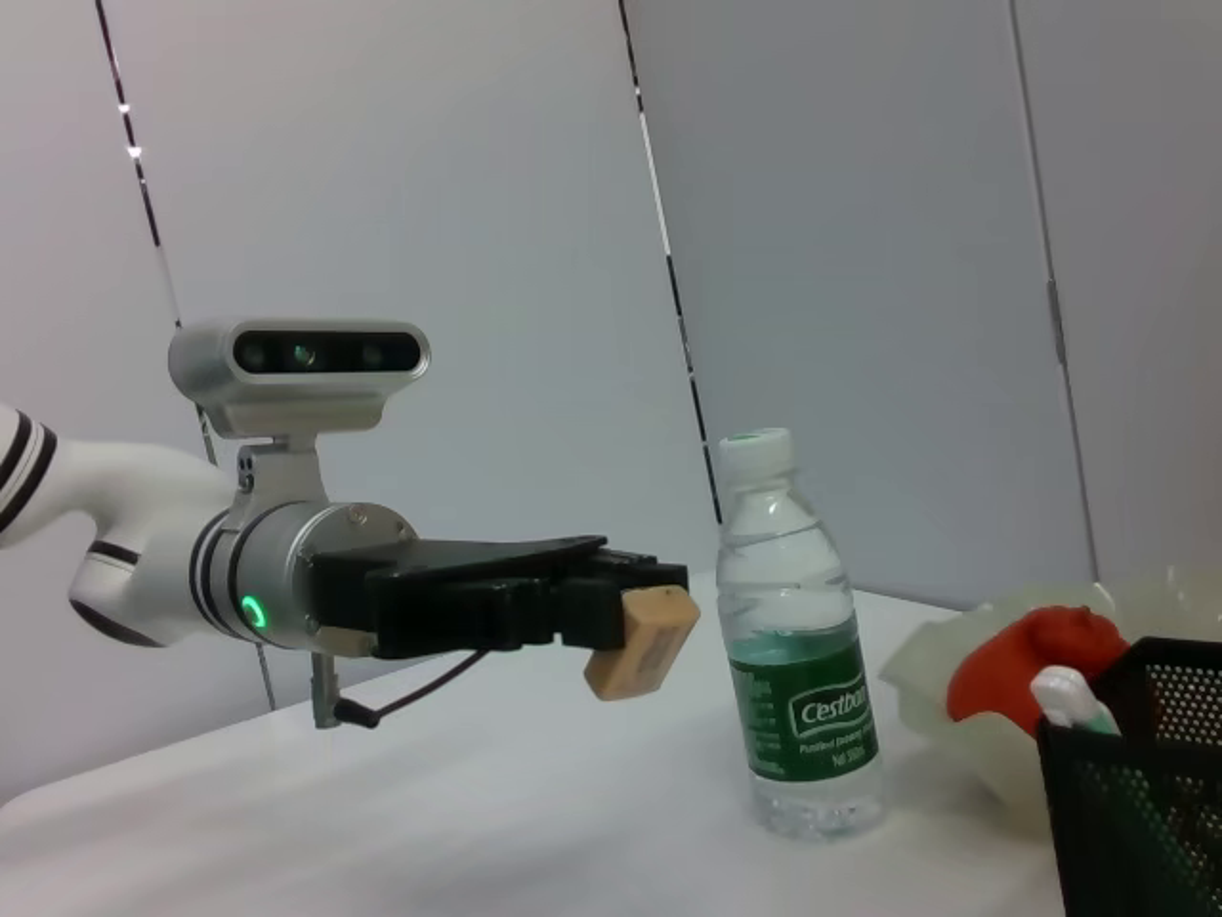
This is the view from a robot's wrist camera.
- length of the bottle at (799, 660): 18.0 centimeters
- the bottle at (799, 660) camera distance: 49.5 centimeters
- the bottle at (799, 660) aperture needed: 5.9 centimeters
